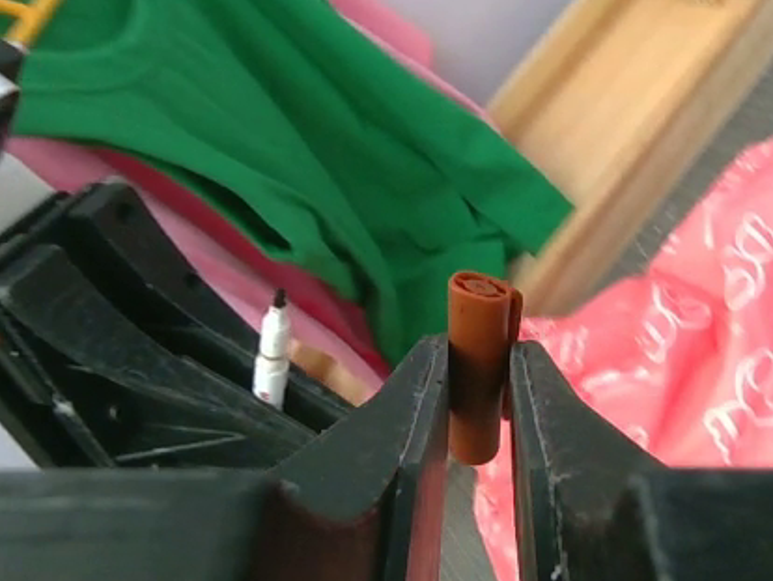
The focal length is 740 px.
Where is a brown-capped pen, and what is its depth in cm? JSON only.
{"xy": [486, 305], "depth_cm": 13.5}
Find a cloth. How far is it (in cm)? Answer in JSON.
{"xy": [764, 346], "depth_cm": 41.2}
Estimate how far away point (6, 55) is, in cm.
21.8
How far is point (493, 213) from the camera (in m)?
0.64
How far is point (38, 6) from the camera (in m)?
0.38
